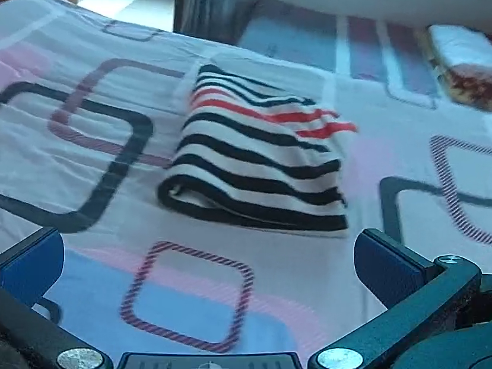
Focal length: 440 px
breadth of the striped garment at x=257, y=161 (cm): 19.1
the patterned bedsheet at x=43, y=113 distance from viewpoint (cm): 60.2
